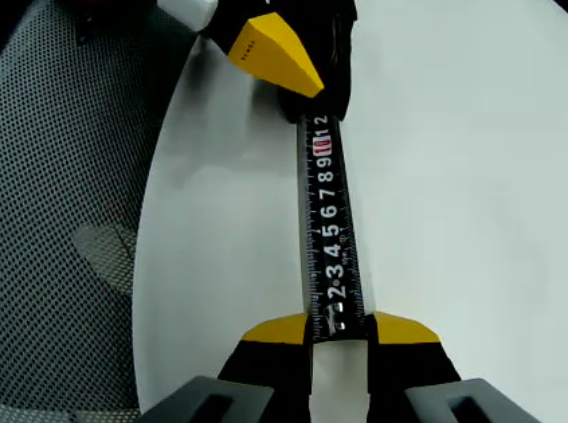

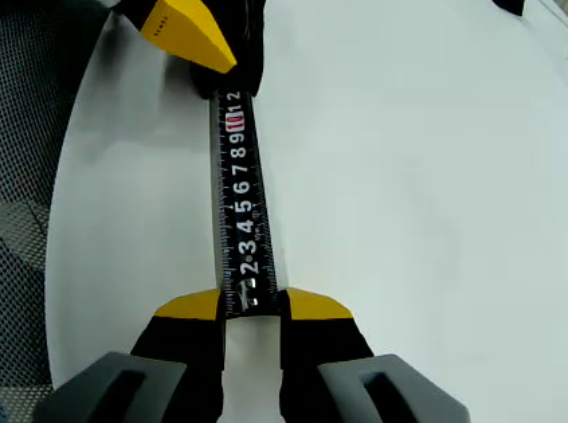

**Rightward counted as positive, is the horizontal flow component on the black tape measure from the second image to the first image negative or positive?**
positive

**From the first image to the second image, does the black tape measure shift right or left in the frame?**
left

